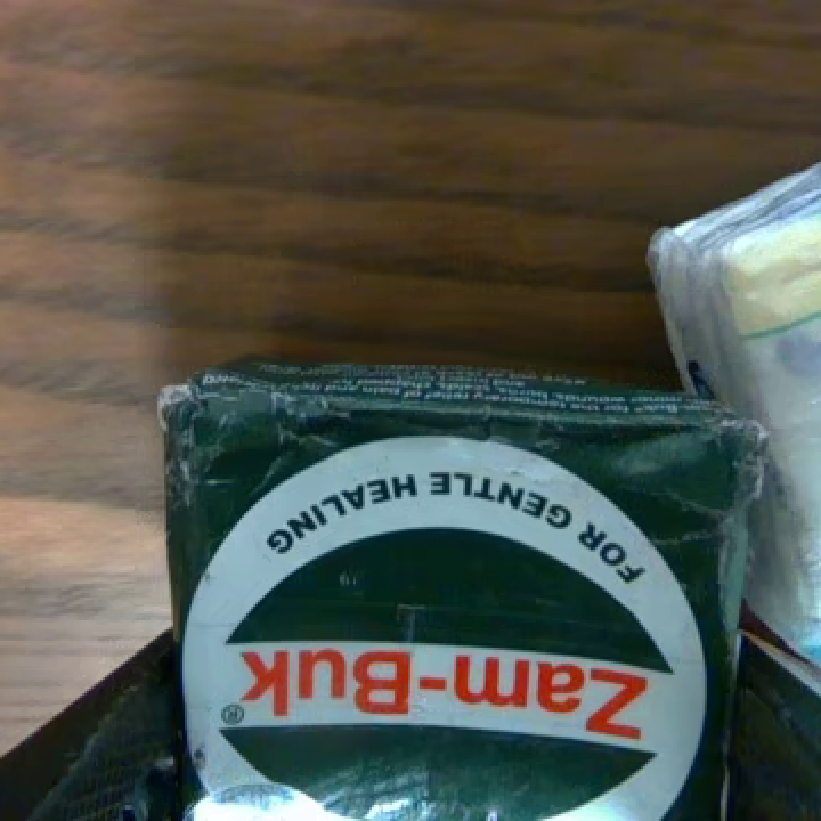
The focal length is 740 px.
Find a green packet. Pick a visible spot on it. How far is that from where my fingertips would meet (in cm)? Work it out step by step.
Where the fingertips would meet: pixel (424, 673), depth ≈ 9.5 cm
Green packet: pixel (459, 532), depth ≈ 7.3 cm
Ahead = object depth - fingertip depth = 7.3 - 9.5 = -2.2 cm
Right of the fingertips ≈ 0.4 cm
Down from the fingertips ≈ -2.2 cm
Distance = sqrt(ahead^2 + right^2 + down^2) = sqrt((-2.2)^2 + 0.4^2 + (-2.2)^2) = 3.1 cm
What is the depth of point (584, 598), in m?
0.073
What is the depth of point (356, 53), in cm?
9.6
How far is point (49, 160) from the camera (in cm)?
9.9
